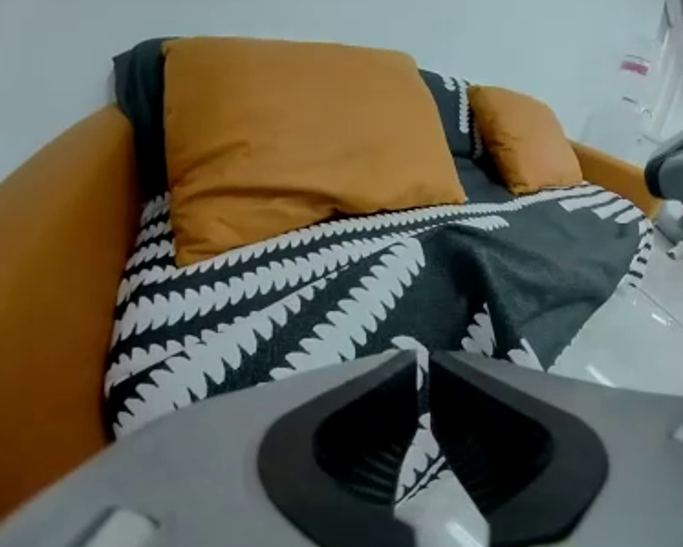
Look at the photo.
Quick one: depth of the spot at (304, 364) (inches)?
9.8 in
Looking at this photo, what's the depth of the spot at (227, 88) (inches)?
14.2 in
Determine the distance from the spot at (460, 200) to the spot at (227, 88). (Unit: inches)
19.2 in
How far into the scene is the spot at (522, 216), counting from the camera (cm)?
53.5 cm
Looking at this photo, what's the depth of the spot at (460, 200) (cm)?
54.4 cm
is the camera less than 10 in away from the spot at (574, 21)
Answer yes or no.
no
